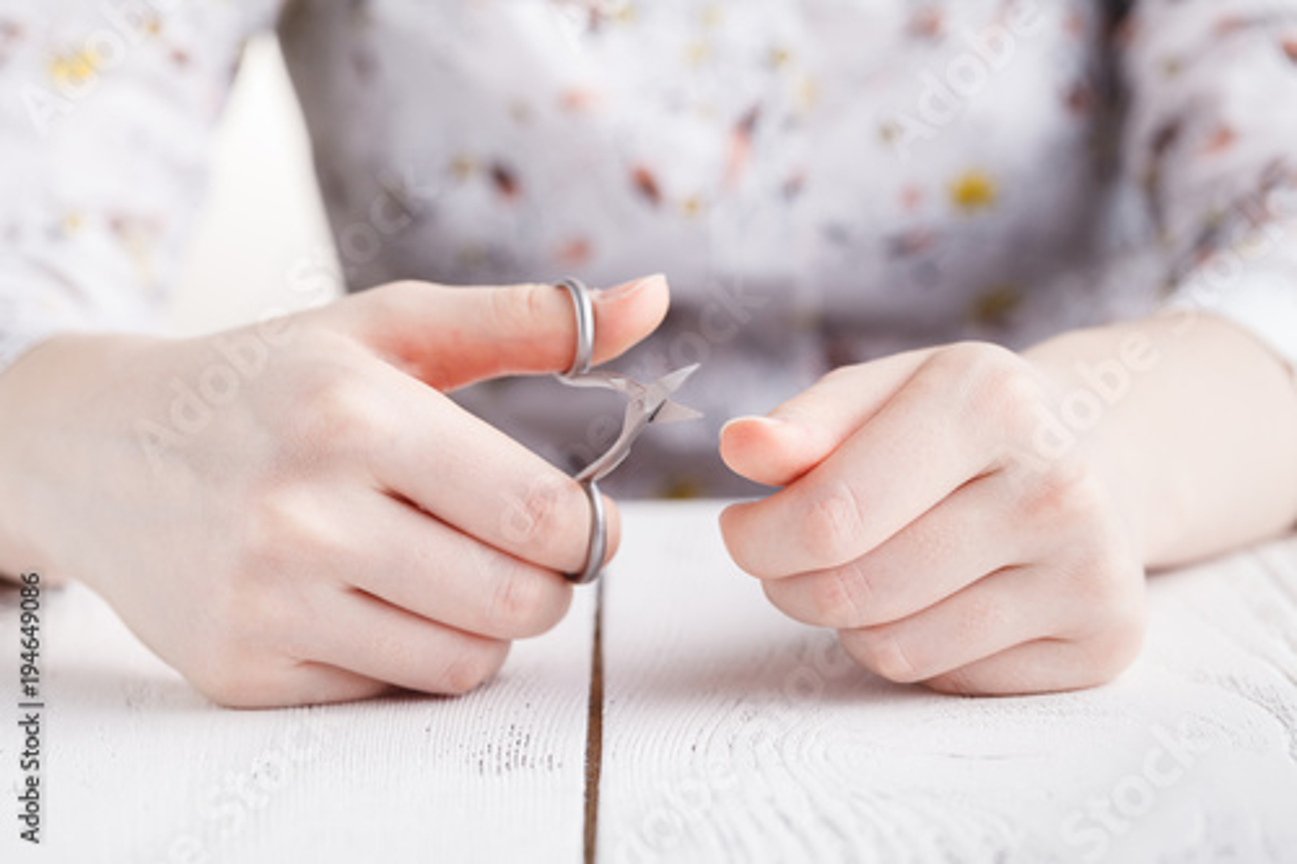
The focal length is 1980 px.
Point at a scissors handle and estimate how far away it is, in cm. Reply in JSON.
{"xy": [592, 535], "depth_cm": 42.7}
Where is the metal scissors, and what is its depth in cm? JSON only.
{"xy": [631, 424], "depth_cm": 42.7}
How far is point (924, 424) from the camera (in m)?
0.410
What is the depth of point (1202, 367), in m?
0.523
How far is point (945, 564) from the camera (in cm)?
41.5
